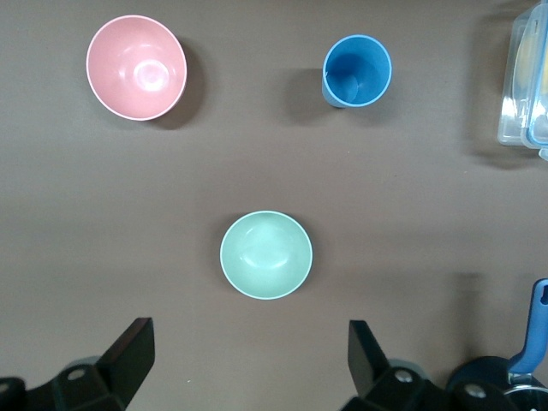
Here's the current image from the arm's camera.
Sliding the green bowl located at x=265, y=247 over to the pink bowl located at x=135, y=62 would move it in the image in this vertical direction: up.
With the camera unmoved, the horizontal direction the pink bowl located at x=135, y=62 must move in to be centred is right.
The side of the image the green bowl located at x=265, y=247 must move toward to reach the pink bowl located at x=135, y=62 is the left.
